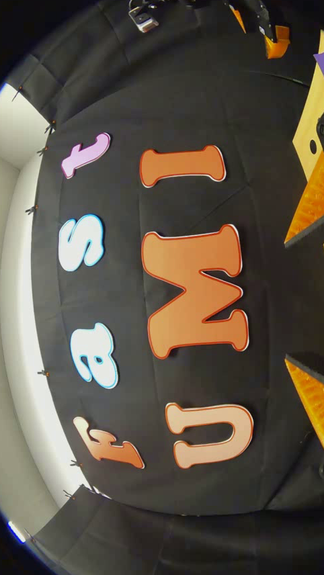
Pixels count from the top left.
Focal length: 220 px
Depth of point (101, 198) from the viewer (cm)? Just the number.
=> 70.7
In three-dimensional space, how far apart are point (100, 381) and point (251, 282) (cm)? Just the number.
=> 69.2
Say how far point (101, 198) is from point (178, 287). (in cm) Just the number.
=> 45.3
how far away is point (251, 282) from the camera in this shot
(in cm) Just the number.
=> 57.6
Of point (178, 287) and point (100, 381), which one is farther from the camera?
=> point (100, 381)
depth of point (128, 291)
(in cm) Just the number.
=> 66.5
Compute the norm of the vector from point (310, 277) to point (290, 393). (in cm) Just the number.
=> 40.5
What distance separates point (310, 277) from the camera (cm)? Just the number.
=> 54.9
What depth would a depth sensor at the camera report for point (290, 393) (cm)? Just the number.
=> 52.8
